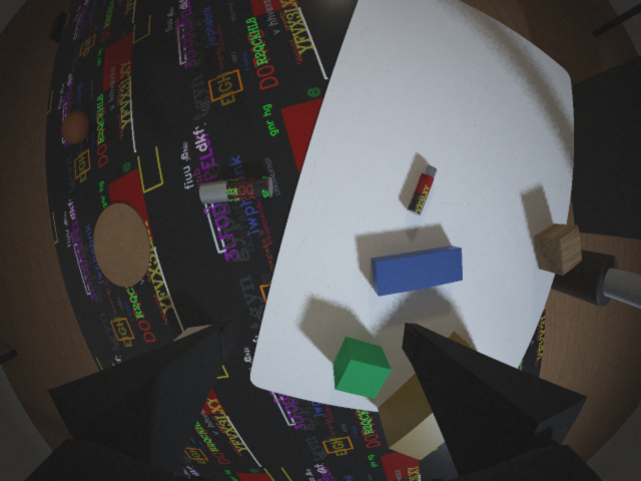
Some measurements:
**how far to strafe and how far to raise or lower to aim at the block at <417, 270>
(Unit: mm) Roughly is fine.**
right 92 mm, up 8 mm

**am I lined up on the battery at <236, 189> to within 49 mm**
no

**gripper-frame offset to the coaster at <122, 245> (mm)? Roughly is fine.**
left 236 mm, up 28 mm, forward 135 mm

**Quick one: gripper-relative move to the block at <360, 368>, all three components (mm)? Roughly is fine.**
right 37 mm, down 78 mm, forward 89 mm

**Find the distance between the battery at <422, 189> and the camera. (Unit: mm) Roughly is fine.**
234 mm

